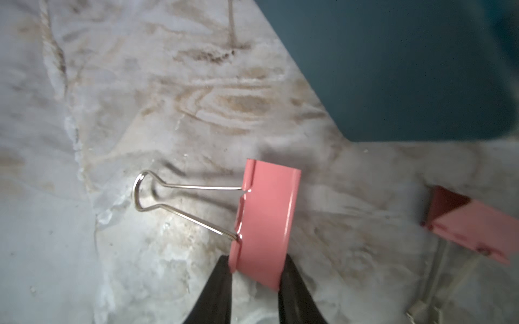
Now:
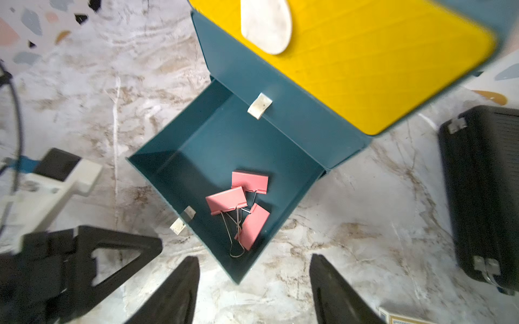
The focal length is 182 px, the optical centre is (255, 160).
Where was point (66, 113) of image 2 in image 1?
out of view
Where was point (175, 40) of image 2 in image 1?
out of view
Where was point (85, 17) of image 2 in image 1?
out of view
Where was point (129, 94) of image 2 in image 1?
out of view
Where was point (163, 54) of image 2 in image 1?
out of view
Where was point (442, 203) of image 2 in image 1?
out of view
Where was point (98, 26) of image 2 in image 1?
out of view
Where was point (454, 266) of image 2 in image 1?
out of view
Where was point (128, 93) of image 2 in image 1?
out of view
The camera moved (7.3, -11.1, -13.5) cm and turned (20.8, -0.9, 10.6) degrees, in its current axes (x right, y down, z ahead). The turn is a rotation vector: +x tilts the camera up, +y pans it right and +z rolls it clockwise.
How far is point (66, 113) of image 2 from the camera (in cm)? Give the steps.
Same point in image 1: out of view, so can't triangulate
Estimated depth ~ 30.2 cm
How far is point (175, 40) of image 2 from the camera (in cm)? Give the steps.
Same point in image 1: out of view, so can't triangulate
Estimated depth ~ 35.0 cm
